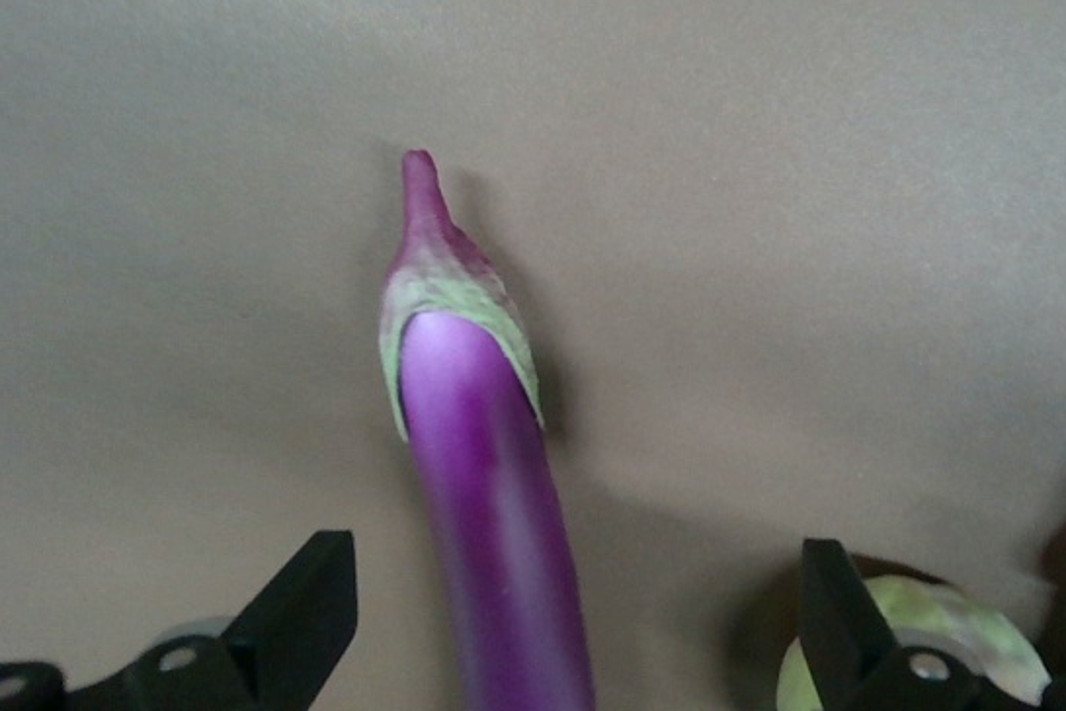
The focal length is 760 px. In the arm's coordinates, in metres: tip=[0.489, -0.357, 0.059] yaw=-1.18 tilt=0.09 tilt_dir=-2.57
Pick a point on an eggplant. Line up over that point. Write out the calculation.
Eggplant: at (485, 463)
Going straight down, the gripper lands at: (589, 458)
Error right in the image: about -0.026 m
Error up in the image: about 0.014 m
Image right, in the arm's axes = (cos(yaw), sin(yaw)) = (cos(-1.18), sin(-1.18)) = (0.381, -0.925)
Image up, in the arm's axes = (-sin(yaw), cos(yaw)) = (0.925, 0.381)
Move = error right * image right + error up * image up = -0.026 * (0.381, -0.925) + 0.014 * (0.925, 0.381) = (0.003, 0.029) m
Goal = tip + move = (0.489, -0.357) + (0.003, 0.029) = (0.492, -0.328) m
Length of the move = sqrt(0.003^2 + 0.029^2) = 0.029 m
Lined up to begin with (within 0.02 m)? 0.029 >= 0.02, so no
